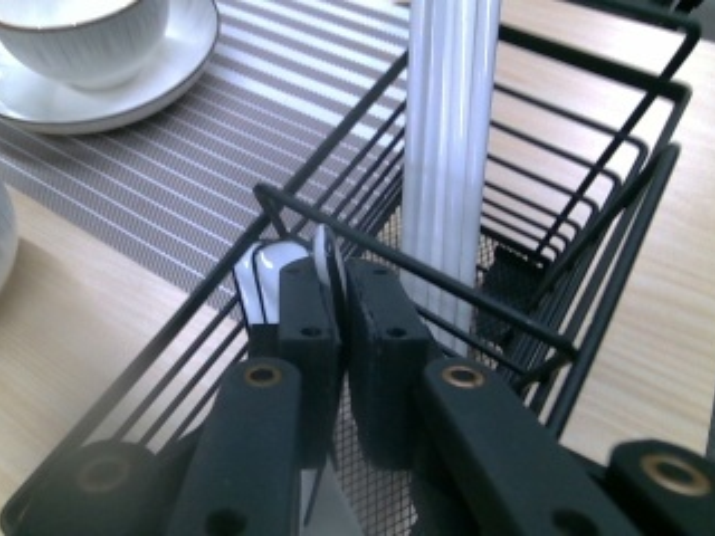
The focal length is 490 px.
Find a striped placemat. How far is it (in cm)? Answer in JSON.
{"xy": [146, 184], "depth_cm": 30.6}
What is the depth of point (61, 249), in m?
0.282
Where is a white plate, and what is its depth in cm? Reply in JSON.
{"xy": [52, 108], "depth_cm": 33.4}
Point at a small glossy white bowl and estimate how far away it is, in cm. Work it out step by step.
Position in the image: (83, 41)
Edge pixels: (5, 44), (157, 44)
Span in the image = 157 - 5 = 152 px
Actual span ≈ 8.7 cm
Depth = focal length · actual span / span in the image = 490 · 8.7 / 152 = 28.0 cm
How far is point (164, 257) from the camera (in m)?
0.277
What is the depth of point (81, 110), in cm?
33.4
